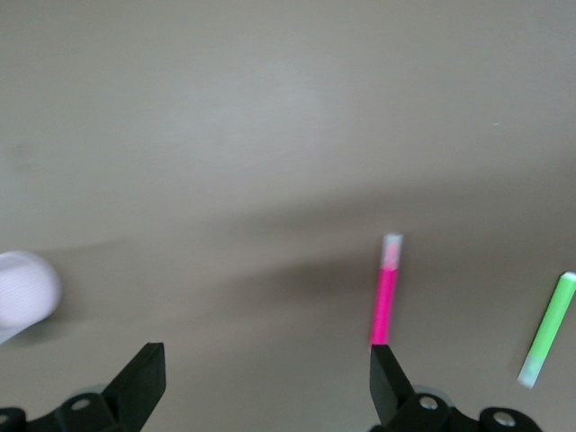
The TCP reaches the pink marker seen at (392, 240) after a tool-frame translation of 0.114 m right, 0.024 m up and 0.194 m forward.
To line the gripper up with the green marker seen at (549, 326), it needs to move 0.290 m right.
Measured along the approach axis, the fingertips are short of the green marker seen at (549, 326) by 0.205 m.
